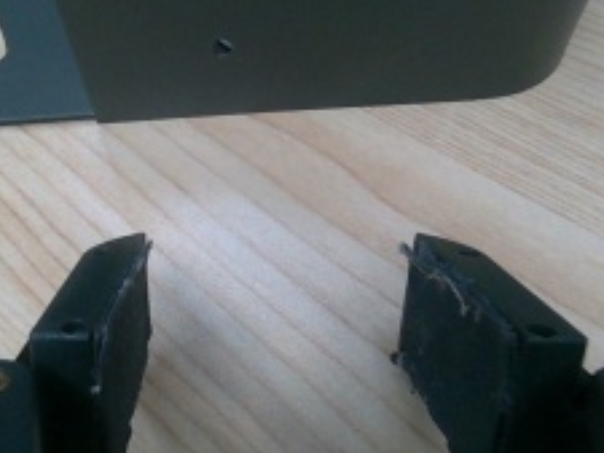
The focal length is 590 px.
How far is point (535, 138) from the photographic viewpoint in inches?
5.63

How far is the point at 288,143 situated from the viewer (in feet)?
0.457

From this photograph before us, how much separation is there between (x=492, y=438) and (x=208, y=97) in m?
0.099

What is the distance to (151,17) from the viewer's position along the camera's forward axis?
0.388 feet

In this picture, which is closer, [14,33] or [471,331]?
[471,331]

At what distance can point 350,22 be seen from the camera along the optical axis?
0.126m

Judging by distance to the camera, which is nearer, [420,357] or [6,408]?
[6,408]

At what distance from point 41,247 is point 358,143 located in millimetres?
76

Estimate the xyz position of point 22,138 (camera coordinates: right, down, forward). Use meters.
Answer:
(-0.069, -0.022, 0.137)

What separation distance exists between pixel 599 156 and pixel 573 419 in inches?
3.50

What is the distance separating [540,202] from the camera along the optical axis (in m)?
0.132

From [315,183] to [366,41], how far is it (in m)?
0.032

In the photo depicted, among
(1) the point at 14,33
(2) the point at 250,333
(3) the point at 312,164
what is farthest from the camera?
(1) the point at 14,33

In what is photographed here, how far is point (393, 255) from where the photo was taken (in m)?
0.123

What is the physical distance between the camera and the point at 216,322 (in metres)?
0.112

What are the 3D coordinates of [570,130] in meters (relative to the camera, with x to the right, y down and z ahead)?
(0.061, -0.022, 0.145)

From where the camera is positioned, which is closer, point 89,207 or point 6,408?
point 6,408

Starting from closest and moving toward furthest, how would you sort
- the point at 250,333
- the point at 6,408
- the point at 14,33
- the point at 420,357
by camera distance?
the point at 6,408 → the point at 420,357 → the point at 250,333 → the point at 14,33

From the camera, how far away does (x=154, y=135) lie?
13.9cm

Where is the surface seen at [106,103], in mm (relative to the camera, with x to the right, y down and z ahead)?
(-47, -29, 135)

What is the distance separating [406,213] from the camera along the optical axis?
0.129m

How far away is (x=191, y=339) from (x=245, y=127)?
0.056 meters

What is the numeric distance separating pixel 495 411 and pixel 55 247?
0.093m
